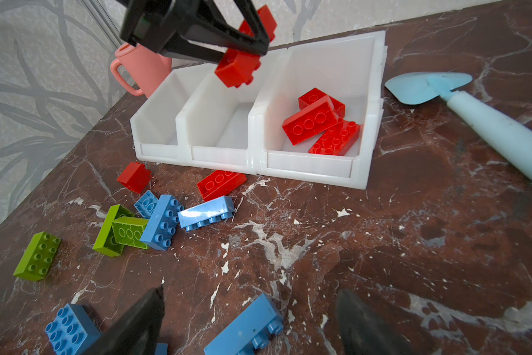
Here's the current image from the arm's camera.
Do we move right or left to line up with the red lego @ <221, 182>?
Left, no doubt.
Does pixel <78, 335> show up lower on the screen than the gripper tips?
Yes.
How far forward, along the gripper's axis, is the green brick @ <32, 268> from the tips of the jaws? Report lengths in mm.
Estimated 162 millimeters.
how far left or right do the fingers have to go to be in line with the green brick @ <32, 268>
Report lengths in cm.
32.2 centimeters left, approximately.
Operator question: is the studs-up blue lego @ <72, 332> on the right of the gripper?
No.
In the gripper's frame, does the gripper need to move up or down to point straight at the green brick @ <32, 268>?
Shift down.
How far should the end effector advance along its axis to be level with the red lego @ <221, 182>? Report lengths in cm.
18.6 centimeters along the approach axis.
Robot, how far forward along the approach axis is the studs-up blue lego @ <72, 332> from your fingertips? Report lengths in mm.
Estimated 72 millimeters.
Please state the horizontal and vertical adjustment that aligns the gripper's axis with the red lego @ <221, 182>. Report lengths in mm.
Move the gripper 31 millimeters left and 38 millimeters down.
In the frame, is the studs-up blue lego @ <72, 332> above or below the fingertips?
In the frame, the studs-up blue lego @ <72, 332> is below the fingertips.
